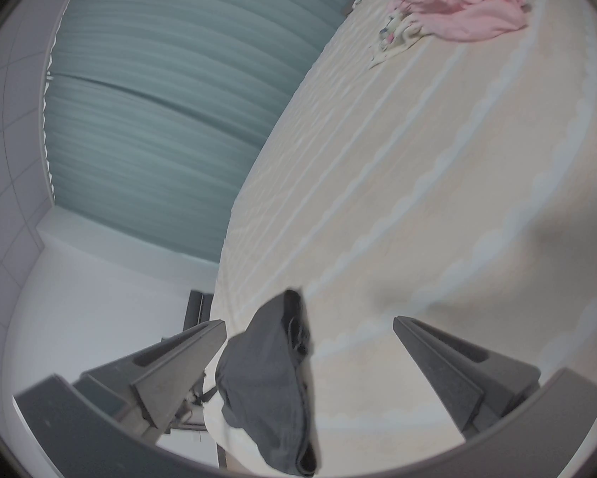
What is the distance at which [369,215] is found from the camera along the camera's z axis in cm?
18.3

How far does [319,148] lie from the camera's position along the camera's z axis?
1.106 feet

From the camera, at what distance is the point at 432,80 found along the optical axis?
136 millimetres

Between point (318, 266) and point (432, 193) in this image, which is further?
point (318, 266)

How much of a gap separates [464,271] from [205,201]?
201.0cm

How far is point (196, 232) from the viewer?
1.999 meters

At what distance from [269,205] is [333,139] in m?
0.266

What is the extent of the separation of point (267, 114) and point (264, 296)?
4.617 ft

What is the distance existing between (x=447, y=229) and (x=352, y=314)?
0.110m

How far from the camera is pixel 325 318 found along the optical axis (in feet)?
0.634

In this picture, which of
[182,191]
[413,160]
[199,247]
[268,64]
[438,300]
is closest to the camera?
[438,300]

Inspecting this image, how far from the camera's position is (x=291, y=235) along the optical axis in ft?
1.072

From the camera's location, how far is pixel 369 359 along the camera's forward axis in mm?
131

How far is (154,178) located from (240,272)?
165.3 cm

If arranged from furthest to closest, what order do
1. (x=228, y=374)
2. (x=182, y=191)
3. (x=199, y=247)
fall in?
(x=199, y=247) > (x=182, y=191) > (x=228, y=374)

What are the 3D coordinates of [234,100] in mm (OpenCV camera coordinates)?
(-491, -1031, 1133)

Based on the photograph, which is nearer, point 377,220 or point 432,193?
point 432,193

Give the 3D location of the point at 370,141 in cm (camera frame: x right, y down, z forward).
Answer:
(9.4, -12.7, 21.0)

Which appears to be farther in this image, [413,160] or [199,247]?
[199,247]

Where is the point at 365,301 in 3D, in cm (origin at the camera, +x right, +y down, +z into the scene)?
(6.0, 5.6, 15.6)

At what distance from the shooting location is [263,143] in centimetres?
140.5

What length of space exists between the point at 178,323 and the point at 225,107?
2.253 meters

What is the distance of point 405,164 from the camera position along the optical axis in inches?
6.14
